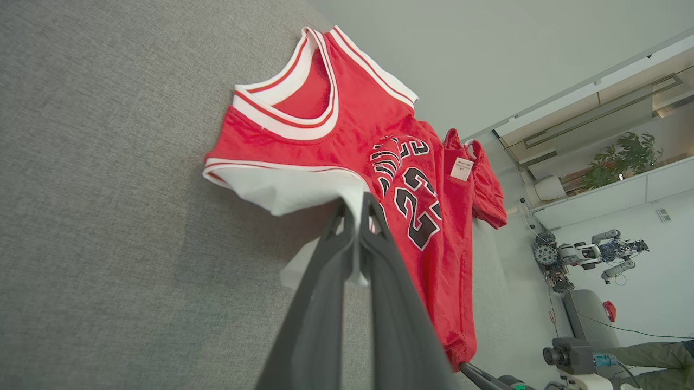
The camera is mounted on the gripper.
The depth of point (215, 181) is 16.2 centimeters.
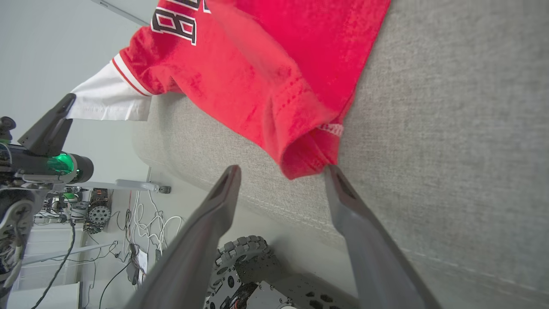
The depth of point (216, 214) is 7.6 centimeters.
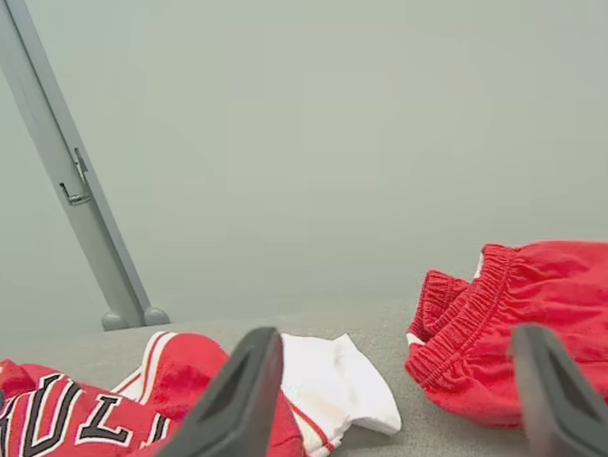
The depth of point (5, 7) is 80.3 centimeters.
